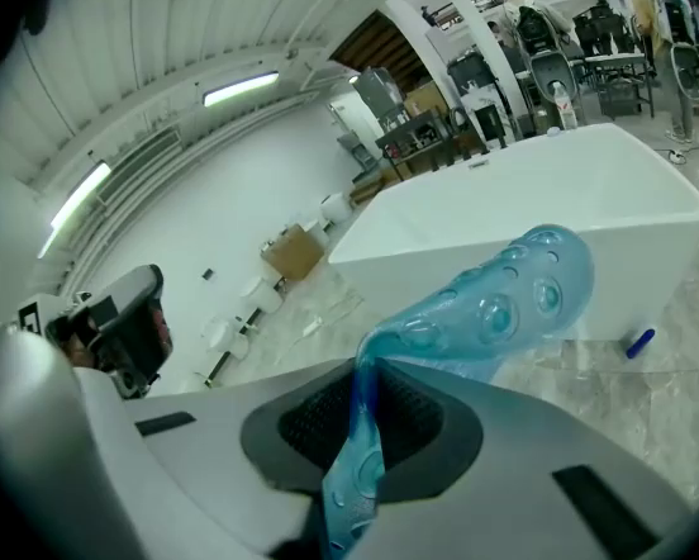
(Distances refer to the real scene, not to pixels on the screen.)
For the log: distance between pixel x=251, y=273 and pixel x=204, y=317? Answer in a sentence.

I get 3.4 ft.

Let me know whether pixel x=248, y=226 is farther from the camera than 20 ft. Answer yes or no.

No

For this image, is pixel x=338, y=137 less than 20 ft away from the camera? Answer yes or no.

Yes

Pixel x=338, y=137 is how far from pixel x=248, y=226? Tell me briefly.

10.0 ft

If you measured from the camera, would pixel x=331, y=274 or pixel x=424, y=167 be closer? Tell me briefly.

Pixel x=331, y=274, by the look of it.

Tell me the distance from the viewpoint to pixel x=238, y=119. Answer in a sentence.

The depth is 7.6 ft.

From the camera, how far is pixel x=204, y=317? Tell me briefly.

Somewhere near 8.8 ft.

